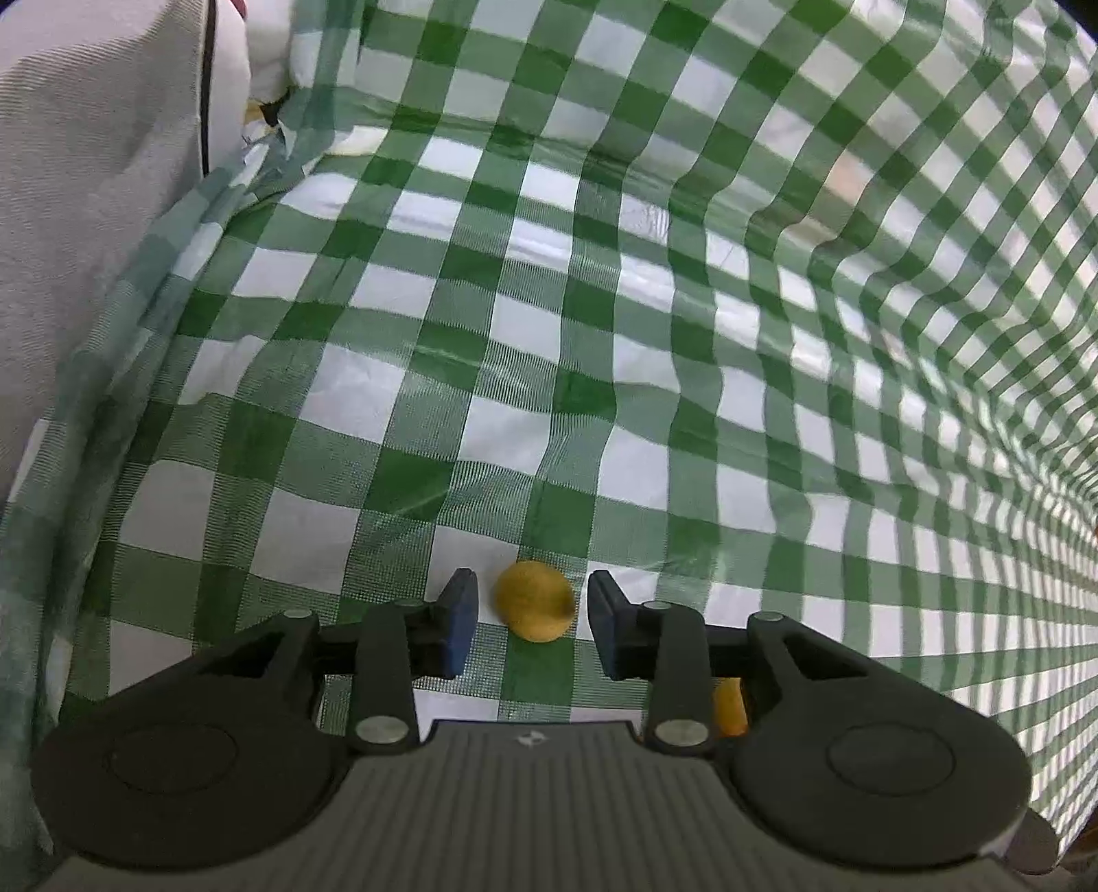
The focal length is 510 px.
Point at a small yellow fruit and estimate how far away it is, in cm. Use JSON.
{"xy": [536, 598], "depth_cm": 16.7}
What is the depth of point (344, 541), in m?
0.16
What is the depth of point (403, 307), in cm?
20.5
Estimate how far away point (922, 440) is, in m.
0.31
